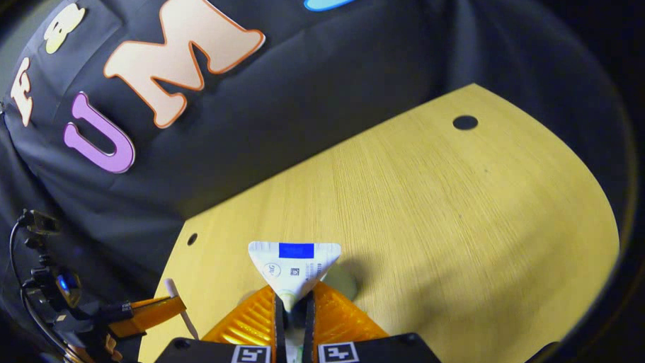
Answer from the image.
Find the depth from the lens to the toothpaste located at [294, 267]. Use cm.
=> 11.7 centimeters.
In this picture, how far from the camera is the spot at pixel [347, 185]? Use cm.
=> 46.5 centimeters.
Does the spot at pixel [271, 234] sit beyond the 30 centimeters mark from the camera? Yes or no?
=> Yes.
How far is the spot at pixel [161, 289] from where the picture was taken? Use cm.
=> 56.6 centimeters.
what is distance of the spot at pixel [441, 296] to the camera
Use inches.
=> 8.6 inches.
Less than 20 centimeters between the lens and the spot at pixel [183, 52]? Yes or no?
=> No.
